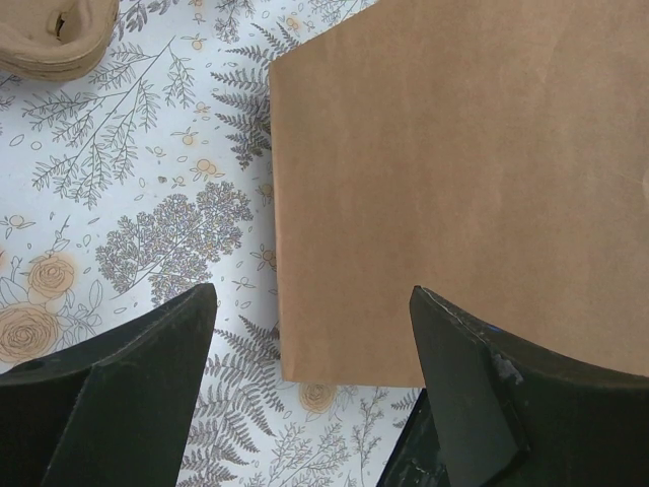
I'd like the distance from the camera to the surface at (x=218, y=315). Tell me briefly.
Answer: Depth: 333 millimetres.
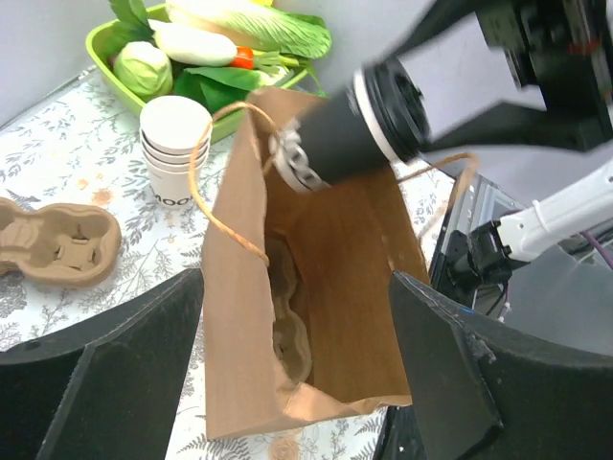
I'd like the distance from the camera to the surface at (x=484, y=88). Tell me briefly.
Answer: Depth: 708 millimetres.
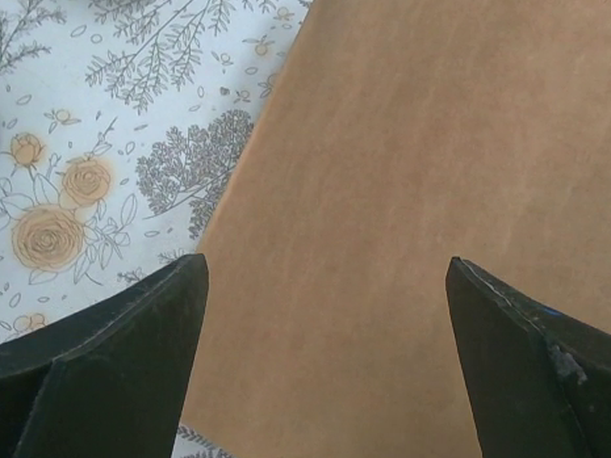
I'd like the distance from the camera to the surface at (x=585, y=448). Tell me briefly.
Answer: Depth: 69 millimetres.
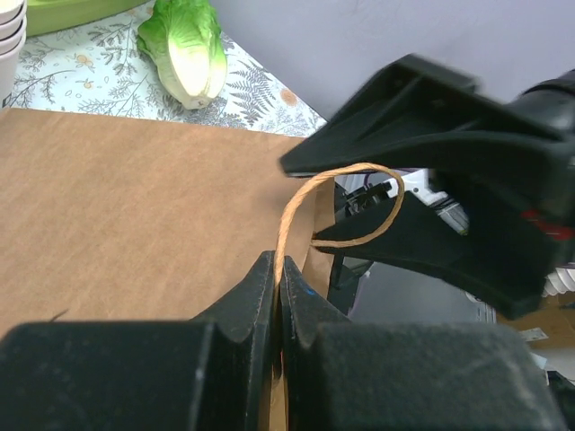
I'd like the distance from the camera to the surface at (x=415, y=317). Tell me briefly.
Answer: Depth: 682 millimetres.
